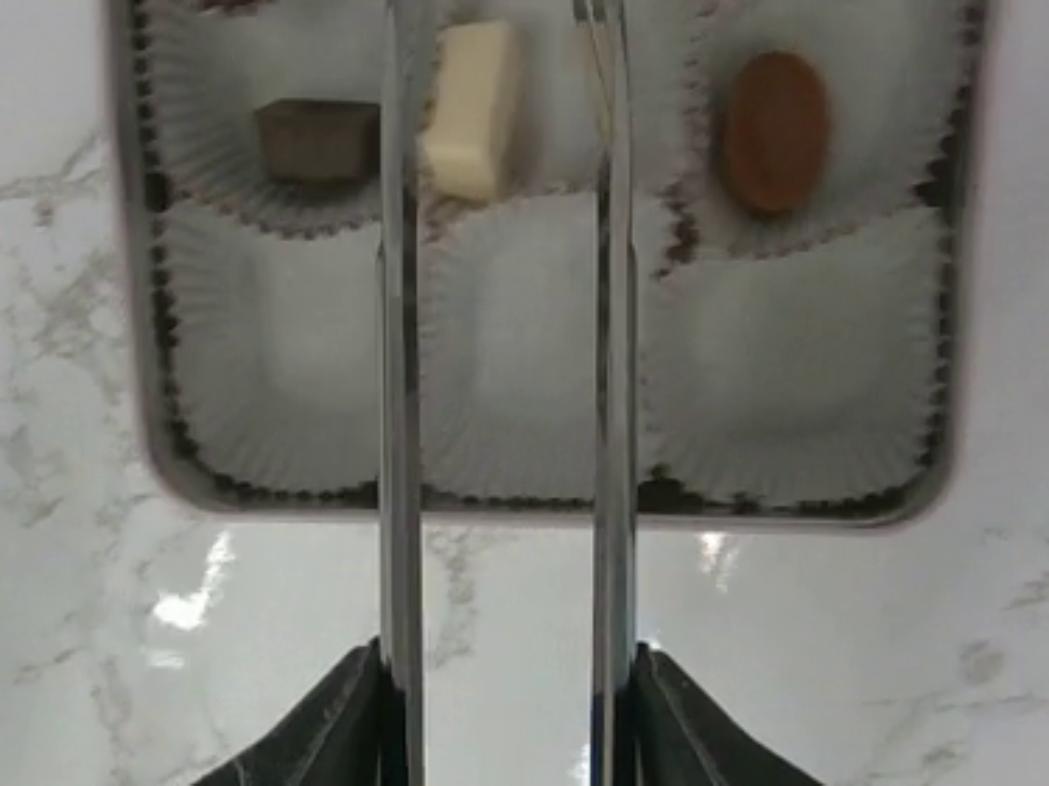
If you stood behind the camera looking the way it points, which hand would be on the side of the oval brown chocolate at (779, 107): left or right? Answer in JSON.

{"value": "right"}

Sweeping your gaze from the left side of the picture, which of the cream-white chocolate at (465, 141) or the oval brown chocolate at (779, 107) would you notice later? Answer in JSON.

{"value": "the oval brown chocolate"}

